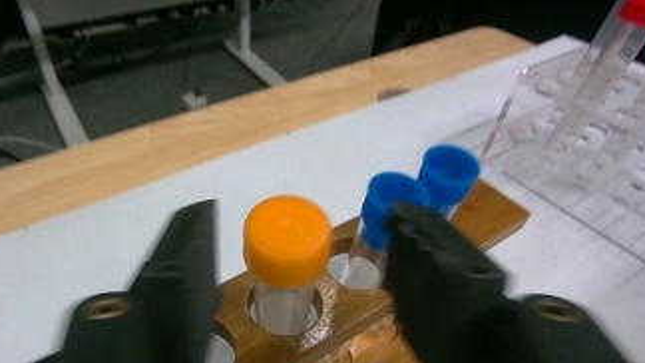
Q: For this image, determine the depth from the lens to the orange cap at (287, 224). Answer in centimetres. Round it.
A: 10
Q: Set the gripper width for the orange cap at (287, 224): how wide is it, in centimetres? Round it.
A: 2
